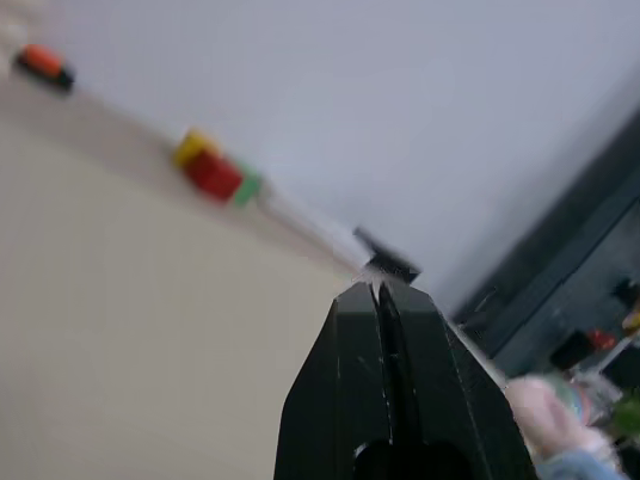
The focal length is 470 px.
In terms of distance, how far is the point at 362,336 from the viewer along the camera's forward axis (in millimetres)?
73

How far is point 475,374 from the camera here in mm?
67

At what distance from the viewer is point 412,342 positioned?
70mm

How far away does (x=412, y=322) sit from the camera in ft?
0.243

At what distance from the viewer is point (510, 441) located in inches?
2.33

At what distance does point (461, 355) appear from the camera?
6.9 cm

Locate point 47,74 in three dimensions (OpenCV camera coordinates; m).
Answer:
(-0.254, -0.154, 0.446)

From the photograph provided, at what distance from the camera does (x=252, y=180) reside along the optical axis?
0.545 metres

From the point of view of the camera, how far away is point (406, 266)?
83.0 centimetres

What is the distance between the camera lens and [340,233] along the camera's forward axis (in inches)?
27.46

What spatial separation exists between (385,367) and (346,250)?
62.1cm

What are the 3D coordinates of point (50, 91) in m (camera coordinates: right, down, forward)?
(-0.253, -0.140, 0.451)

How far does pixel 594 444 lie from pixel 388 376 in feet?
2.077

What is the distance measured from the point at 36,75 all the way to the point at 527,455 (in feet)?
1.680

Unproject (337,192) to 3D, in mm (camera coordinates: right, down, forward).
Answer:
(29, -78, 792)
